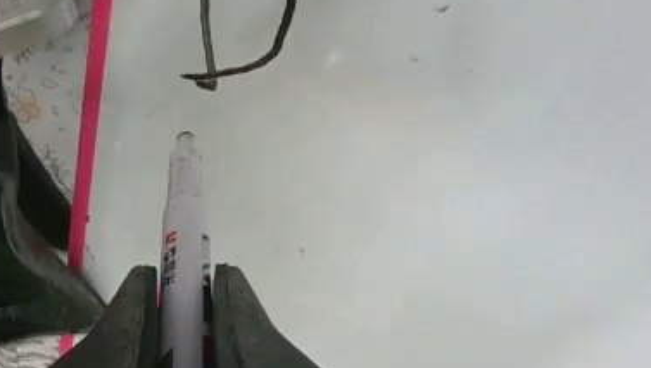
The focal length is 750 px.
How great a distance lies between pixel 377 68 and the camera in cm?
23.4

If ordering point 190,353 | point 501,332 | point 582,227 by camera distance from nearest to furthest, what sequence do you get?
point 190,353 → point 582,227 → point 501,332

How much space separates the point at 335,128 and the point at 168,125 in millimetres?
55

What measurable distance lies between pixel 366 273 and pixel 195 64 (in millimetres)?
100

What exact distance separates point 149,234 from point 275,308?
0.191 feet

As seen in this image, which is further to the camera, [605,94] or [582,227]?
[582,227]

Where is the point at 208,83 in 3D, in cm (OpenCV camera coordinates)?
(-3.8, -3.2, 23.8)

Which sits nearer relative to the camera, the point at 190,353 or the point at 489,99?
the point at 190,353

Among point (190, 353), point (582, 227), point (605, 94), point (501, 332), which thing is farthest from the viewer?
point (501, 332)

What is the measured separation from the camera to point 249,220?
0.269 m

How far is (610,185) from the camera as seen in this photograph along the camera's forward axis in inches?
10.09

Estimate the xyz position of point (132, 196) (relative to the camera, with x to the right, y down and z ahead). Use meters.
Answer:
(-0.069, 0.004, 0.258)

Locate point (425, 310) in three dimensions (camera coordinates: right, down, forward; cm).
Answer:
(3.5, 4.7, 28.7)

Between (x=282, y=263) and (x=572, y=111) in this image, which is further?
(x=282, y=263)

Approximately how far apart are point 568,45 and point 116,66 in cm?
13.6

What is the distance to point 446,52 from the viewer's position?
0.759ft

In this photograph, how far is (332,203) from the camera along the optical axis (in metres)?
0.264

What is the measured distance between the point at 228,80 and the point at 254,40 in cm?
1.6

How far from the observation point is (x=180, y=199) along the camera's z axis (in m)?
0.152

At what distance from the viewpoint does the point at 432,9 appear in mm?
224

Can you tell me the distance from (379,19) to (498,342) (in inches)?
5.37

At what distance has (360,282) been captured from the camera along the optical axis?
0.922ft

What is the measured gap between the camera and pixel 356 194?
0.261 metres
